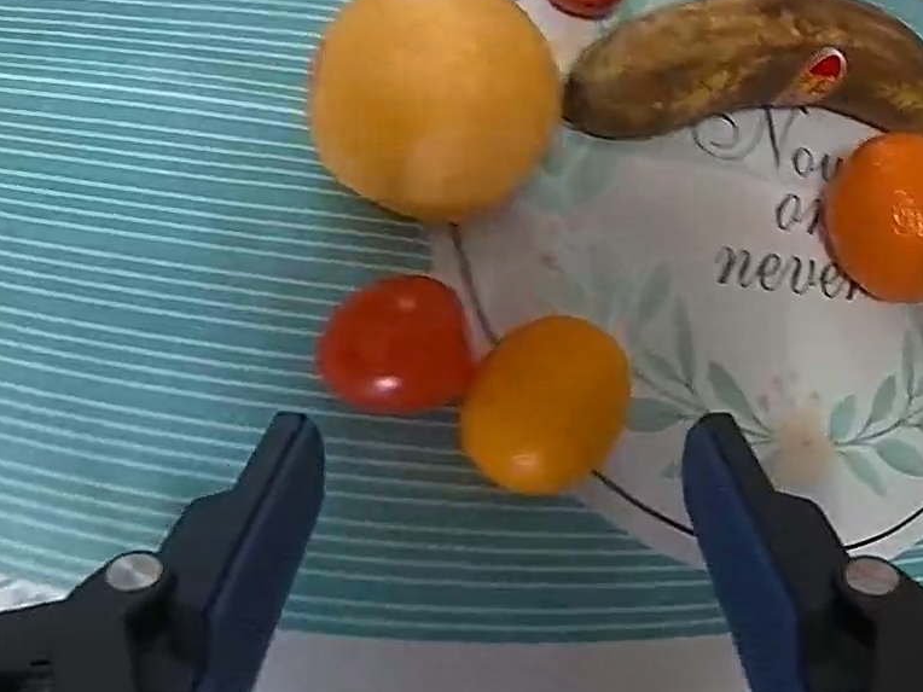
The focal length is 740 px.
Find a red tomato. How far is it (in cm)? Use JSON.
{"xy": [389, 352], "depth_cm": 13.4}
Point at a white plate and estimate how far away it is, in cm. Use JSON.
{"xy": [684, 243], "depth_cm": 18.5}
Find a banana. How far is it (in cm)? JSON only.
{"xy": [778, 46], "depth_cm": 18.2}
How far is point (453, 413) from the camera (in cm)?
15.5
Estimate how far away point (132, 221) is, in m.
0.155
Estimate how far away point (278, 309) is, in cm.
15.5
